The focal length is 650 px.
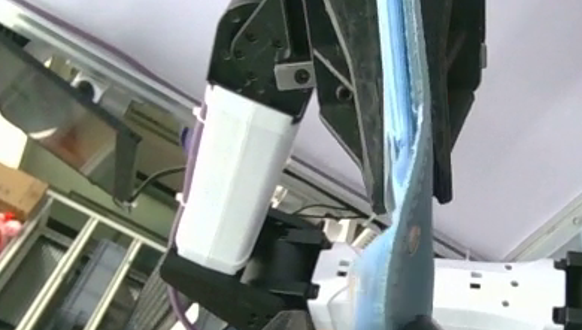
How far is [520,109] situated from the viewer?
725mm

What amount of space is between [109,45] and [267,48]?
497mm

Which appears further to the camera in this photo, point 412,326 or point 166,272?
point 166,272

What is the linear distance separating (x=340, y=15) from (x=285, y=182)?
24.93 inches

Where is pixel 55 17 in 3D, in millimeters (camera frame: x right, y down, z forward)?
(-260, -163, 783)

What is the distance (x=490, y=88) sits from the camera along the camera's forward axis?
719 mm

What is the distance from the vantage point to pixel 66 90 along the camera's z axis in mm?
652

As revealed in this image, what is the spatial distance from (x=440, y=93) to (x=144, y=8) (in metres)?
0.62

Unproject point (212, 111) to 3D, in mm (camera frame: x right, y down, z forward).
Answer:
(-44, -30, 388)

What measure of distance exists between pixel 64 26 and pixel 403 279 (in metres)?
0.73

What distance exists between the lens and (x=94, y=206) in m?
4.43

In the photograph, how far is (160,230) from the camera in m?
4.52

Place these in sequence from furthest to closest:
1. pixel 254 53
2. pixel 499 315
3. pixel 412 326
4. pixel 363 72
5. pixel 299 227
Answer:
pixel 299 227
pixel 499 315
pixel 254 53
pixel 363 72
pixel 412 326

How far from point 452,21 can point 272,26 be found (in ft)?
0.41

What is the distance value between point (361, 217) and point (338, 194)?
0.04 metres

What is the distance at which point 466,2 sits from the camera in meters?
0.22

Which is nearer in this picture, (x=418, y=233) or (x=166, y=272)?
(x=418, y=233)

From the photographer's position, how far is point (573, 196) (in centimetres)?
78.1

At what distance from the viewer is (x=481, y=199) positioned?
0.82 meters

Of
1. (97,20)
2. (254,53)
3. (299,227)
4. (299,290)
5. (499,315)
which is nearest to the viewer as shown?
(254,53)

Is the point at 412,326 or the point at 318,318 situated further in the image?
the point at 318,318

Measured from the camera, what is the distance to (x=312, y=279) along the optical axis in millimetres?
506

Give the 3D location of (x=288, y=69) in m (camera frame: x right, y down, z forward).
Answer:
(0.000, -0.035, 0.250)
